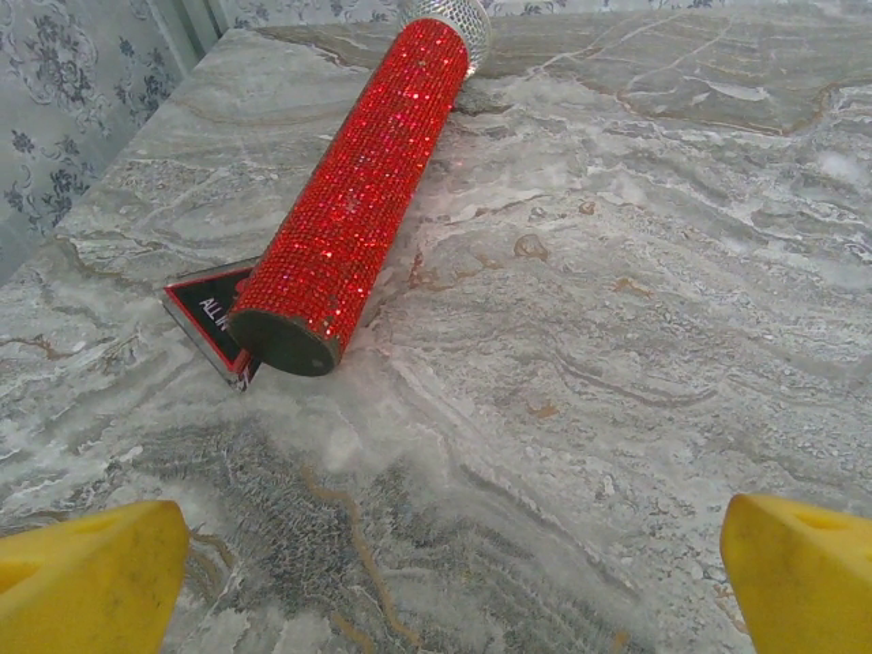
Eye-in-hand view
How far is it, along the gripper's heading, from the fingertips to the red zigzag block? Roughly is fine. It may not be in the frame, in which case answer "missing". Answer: missing
Locate a small black-and-red card and estimate the distance from the camera (centimetres). It may not be in the frame, in which case answer "missing". Answer: (205, 314), 21 cm
